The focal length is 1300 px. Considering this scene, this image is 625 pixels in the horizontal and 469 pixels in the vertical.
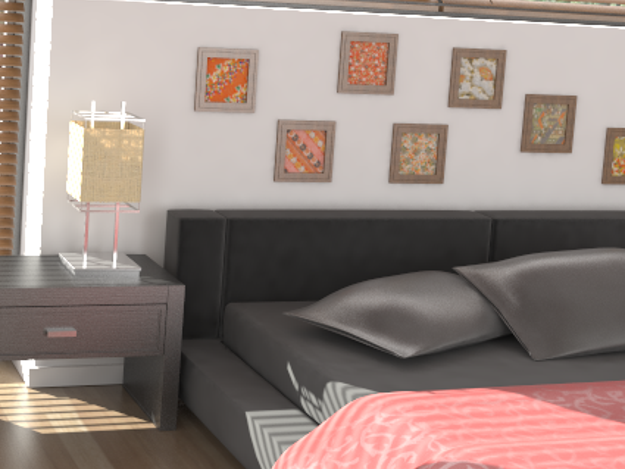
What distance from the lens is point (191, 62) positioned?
4010mm

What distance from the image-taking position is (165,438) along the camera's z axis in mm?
3679

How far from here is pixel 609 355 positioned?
12.4ft

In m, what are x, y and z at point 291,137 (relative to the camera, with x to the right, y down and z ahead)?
(-0.07, -0.31, 4.19)

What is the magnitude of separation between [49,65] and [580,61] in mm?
1859

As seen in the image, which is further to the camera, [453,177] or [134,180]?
[453,177]

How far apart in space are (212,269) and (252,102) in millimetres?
554

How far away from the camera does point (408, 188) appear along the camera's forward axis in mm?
4404

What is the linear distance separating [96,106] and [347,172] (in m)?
0.88

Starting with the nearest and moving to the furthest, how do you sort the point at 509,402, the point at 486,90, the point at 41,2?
1. the point at 509,402
2. the point at 41,2
3. the point at 486,90

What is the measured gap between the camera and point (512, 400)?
3170mm

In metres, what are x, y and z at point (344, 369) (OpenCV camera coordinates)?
(0.08, 0.34, 3.41)

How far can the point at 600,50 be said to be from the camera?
4597mm

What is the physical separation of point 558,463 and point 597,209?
2.13 m

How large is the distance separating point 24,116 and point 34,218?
359mm

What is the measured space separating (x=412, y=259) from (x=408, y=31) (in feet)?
2.44

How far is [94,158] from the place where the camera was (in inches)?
143

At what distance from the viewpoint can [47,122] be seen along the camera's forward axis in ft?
12.7

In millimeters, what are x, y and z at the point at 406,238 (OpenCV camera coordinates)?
(296, 11, 4220)

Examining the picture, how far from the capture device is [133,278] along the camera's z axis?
3.70 metres

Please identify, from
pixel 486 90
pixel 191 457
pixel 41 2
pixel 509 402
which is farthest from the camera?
pixel 486 90

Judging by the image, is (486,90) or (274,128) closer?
(274,128)

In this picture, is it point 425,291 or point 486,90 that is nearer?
point 425,291
